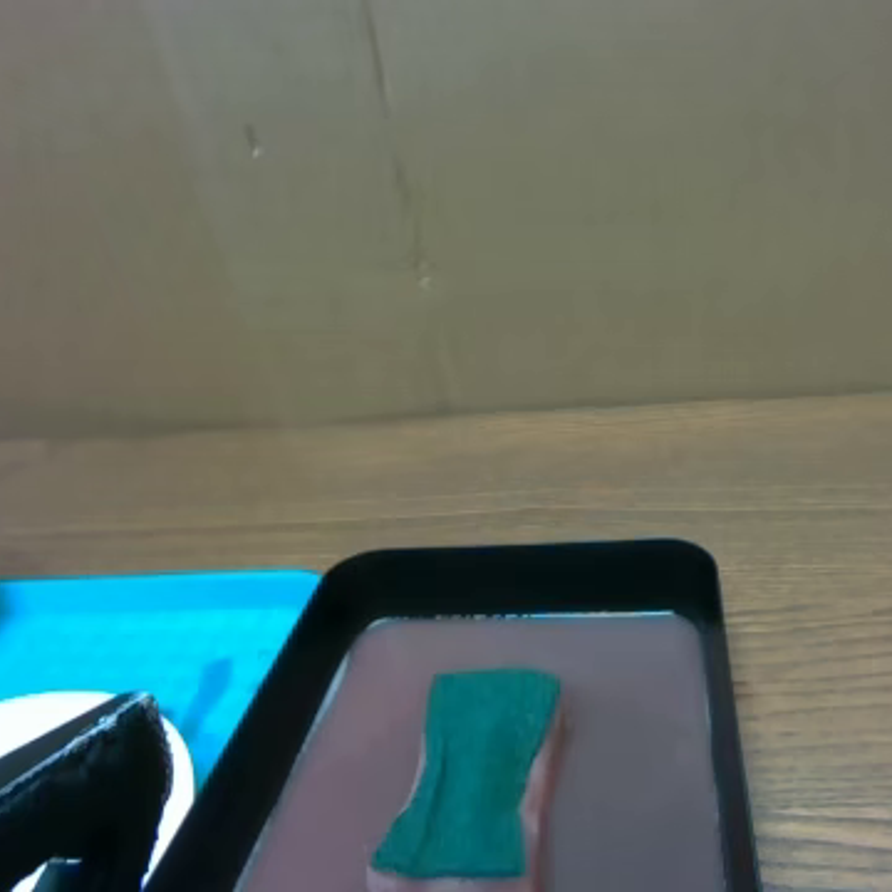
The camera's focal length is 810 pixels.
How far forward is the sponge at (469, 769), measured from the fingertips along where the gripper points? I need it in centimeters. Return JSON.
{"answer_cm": 14.5}

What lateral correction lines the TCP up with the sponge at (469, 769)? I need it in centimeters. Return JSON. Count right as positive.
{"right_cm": -3.0}

